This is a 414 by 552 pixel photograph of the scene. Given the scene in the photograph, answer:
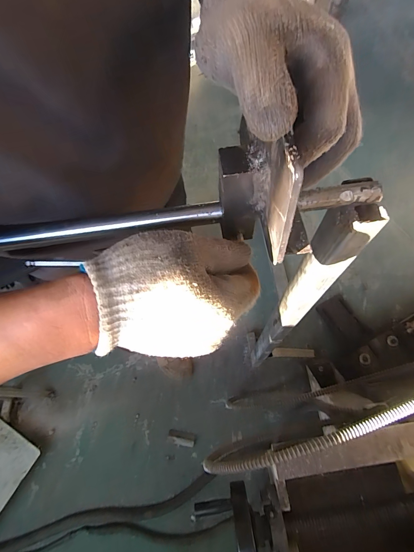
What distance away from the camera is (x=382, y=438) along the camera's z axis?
55.6 centimetres

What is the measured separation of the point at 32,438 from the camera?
1129 mm

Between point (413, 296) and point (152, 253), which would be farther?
point (413, 296)

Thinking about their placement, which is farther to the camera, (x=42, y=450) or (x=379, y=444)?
(x=42, y=450)

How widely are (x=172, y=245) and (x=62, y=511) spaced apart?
128.1 cm

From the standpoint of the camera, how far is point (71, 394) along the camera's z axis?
119.3cm

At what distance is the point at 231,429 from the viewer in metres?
1.12

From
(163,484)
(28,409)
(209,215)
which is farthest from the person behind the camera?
(28,409)

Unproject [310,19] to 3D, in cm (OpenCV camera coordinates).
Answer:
(6.1, -15.2, 17.5)

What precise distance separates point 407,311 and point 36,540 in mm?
1632

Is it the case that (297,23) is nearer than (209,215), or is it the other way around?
(297,23)

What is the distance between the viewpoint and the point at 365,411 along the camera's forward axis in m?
0.73

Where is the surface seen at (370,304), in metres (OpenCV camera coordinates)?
(0.700, 0.124, 1.271)

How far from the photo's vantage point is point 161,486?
1.05 meters

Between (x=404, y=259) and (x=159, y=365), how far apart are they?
1.20 metres

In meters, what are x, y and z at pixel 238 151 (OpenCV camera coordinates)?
(0.025, -0.097, 0.232)

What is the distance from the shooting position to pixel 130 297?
19.0 cm

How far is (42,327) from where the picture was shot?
0.583 feet

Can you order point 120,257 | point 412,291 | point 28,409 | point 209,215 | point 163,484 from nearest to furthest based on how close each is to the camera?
point 120,257 < point 209,215 < point 163,484 < point 28,409 < point 412,291

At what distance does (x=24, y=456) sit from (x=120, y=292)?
1.24 metres

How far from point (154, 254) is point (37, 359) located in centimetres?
10.0

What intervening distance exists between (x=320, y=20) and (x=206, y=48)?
0.228ft

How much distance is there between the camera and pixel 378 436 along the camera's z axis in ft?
1.83
